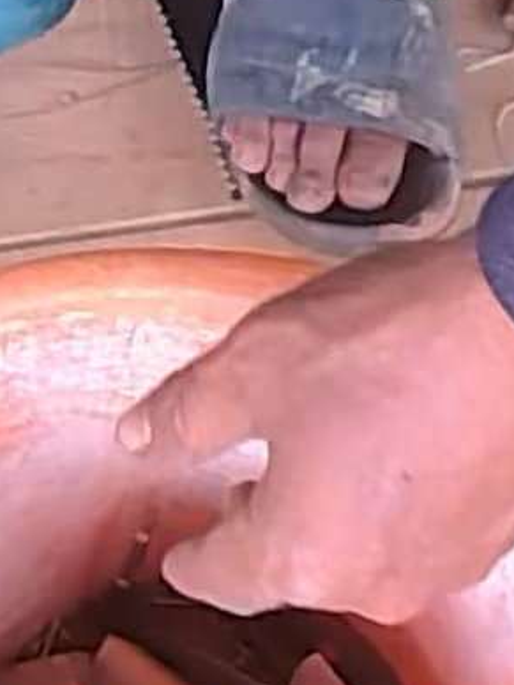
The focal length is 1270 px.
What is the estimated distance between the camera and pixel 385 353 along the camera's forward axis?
27.6 cm

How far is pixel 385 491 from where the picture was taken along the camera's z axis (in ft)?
0.919

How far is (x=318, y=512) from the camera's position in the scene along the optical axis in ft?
0.938

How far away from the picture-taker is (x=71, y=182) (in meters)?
0.647

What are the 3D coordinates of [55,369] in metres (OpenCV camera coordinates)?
(-0.068, 0.009, 0.437)

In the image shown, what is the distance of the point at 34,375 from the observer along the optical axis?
1.435 ft

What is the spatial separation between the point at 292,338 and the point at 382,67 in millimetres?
338

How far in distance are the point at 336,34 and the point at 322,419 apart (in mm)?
357

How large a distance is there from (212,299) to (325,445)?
0.132 meters

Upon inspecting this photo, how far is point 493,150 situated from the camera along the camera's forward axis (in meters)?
0.637

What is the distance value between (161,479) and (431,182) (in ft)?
0.659

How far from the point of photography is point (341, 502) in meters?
0.284

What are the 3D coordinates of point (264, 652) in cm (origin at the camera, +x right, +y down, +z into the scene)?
(0.3, 12.5, 51.5)

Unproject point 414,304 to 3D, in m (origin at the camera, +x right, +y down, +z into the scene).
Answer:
(0.034, -0.008, 0.275)

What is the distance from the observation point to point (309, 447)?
28.9 centimetres

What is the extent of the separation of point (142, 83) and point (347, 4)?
12.3cm

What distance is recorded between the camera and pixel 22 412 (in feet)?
1.466
